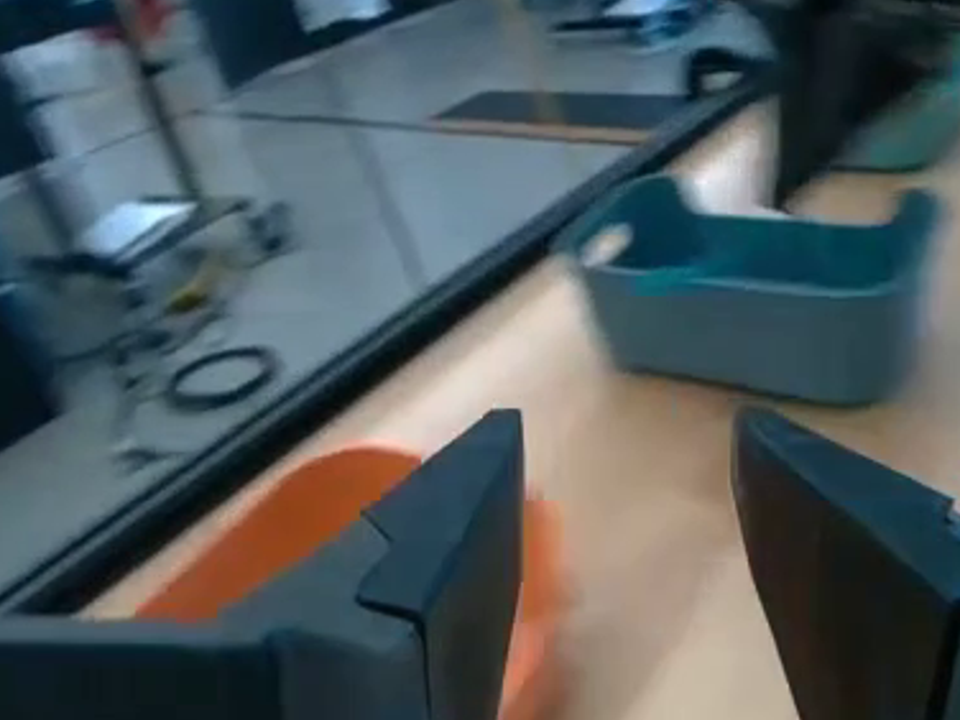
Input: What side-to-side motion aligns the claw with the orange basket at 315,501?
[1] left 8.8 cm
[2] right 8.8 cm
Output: [1]
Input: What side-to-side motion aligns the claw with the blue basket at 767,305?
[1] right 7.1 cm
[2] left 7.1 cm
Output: [1]
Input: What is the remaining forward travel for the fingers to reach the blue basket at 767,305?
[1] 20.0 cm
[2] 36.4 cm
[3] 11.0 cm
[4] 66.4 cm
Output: [1]
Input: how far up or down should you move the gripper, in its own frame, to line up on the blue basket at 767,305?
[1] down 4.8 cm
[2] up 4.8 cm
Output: [1]
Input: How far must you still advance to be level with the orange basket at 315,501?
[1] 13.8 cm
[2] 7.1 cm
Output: [1]
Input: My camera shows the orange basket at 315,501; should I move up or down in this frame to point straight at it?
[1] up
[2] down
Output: [2]
